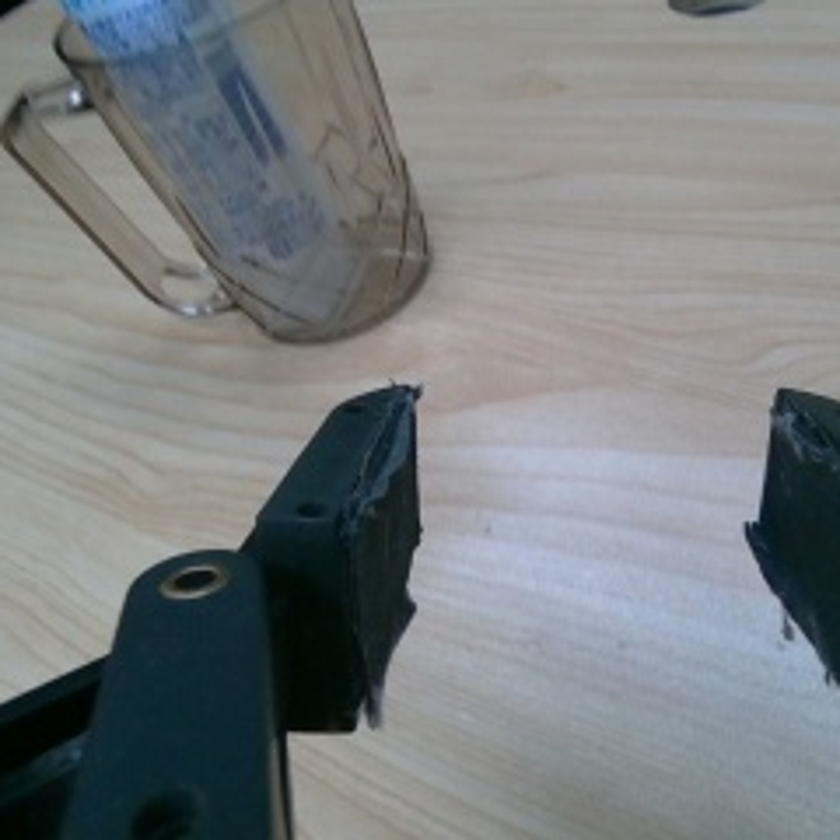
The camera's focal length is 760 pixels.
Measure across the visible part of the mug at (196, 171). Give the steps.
Real span ≈ 11.0 cm
Opposite edges: (26, 171), (407, 171)
Span in the image = 407 - 26 = 381 px
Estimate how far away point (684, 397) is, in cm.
20.7
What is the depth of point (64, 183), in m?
0.23
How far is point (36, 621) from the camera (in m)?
0.21
